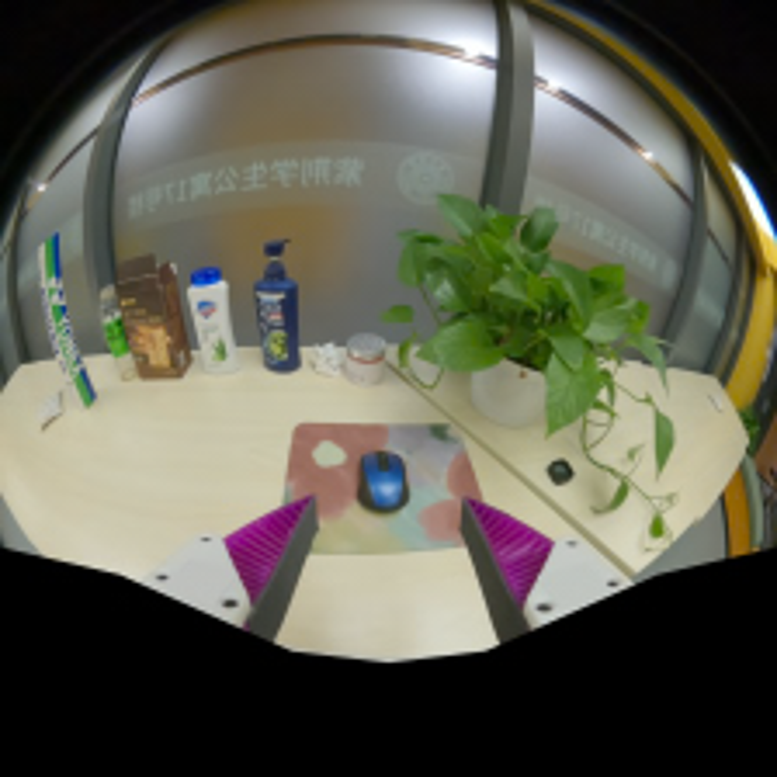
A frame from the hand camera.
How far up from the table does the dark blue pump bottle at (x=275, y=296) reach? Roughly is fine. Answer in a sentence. As it sits, the dark blue pump bottle at (x=275, y=296) is 221mm tall.
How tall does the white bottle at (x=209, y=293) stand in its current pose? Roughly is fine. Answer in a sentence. The white bottle at (x=209, y=293) rises 196mm from the table.
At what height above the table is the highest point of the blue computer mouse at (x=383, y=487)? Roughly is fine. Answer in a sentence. The top of the blue computer mouse at (x=383, y=487) is 38mm above the table.
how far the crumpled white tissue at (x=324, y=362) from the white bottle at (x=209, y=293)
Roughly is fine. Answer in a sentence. The vector from the crumpled white tissue at (x=324, y=362) to the white bottle at (x=209, y=293) has a length of 246mm.
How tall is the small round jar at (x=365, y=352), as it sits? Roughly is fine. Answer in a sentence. As it sits, the small round jar at (x=365, y=352) is 69mm tall.
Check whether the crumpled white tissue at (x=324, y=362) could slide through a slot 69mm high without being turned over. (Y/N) Y.
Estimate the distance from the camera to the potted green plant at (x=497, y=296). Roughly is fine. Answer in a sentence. In camera coordinates, the potted green plant at (x=497, y=296) has a depth of 322mm.
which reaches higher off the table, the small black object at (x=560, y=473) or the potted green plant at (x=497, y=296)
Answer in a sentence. Of the small black object at (x=560, y=473) and the potted green plant at (x=497, y=296), the potted green plant is taller.
